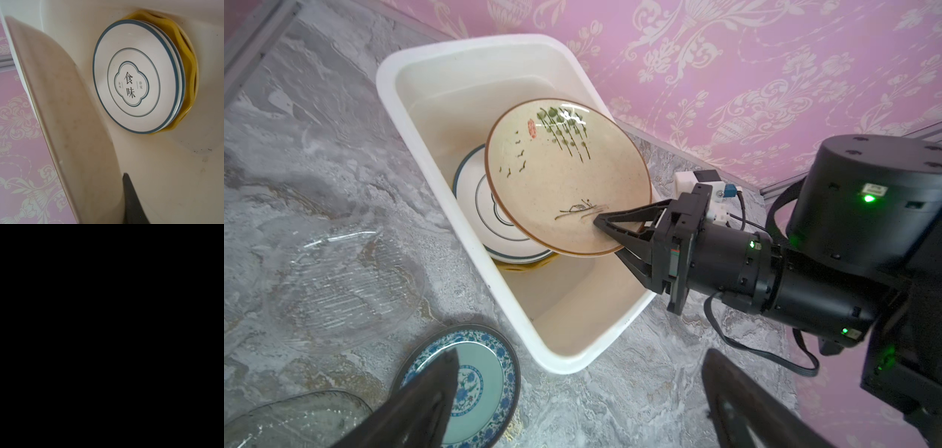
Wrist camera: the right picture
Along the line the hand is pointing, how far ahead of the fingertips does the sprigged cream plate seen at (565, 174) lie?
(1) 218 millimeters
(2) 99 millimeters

1

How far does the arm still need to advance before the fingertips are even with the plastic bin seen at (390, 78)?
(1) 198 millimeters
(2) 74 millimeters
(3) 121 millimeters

1

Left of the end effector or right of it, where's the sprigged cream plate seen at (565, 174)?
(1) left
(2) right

1

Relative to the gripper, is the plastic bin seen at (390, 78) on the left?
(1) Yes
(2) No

1

